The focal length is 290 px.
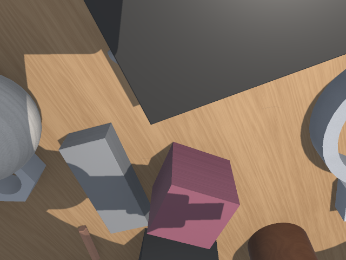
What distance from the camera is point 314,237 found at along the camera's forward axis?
0.274m

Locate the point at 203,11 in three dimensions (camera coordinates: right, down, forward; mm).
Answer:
(14, -53, 129)

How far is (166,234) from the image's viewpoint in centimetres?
20.3

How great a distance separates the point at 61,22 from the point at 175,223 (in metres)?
0.146

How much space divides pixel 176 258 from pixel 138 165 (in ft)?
0.288

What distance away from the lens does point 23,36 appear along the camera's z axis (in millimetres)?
183

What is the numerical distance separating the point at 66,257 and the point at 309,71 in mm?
276

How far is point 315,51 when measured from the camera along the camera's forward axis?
0.137 meters

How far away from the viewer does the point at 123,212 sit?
23.0cm

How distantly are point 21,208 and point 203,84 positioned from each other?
0.671 ft

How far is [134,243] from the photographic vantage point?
0.924ft

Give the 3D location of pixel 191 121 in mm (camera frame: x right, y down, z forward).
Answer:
(14, -6, 211)

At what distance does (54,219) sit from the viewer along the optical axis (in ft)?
0.871

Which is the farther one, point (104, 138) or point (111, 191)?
point (111, 191)

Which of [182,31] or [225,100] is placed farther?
[225,100]

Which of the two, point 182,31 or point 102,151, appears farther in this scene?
point 102,151

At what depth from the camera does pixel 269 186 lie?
0.241 meters

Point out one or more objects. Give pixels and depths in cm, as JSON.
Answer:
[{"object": "box", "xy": [218, 45], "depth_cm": 13.7}, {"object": "cube", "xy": [192, 197], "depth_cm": 18.4}, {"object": "block", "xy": [107, 177], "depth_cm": 21.2}, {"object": "nut", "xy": [13, 183], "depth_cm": 23.3}]
